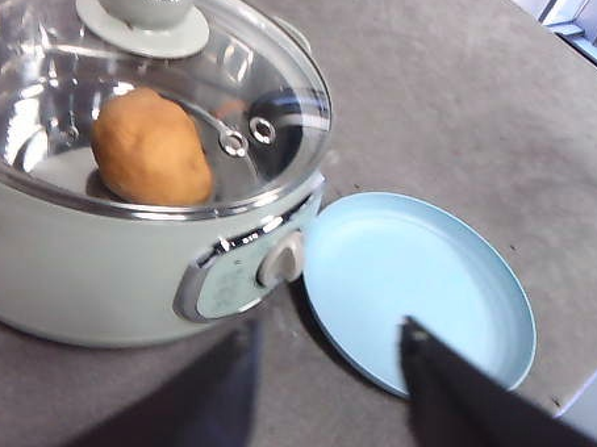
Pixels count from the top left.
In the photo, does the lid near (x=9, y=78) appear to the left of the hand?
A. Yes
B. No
A
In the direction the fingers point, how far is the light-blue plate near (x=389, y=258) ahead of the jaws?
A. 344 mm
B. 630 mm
A
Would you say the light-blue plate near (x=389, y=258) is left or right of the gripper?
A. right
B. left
A
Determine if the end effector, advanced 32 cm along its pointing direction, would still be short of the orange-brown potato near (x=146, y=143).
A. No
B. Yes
A
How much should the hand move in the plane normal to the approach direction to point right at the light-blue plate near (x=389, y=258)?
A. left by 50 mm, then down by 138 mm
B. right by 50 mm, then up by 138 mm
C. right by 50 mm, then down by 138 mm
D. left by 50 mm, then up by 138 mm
C
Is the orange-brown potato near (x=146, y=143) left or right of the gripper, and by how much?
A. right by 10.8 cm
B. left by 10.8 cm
B
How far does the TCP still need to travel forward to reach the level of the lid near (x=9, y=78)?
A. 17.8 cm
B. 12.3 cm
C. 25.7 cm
C
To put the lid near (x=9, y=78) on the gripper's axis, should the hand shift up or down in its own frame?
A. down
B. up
B
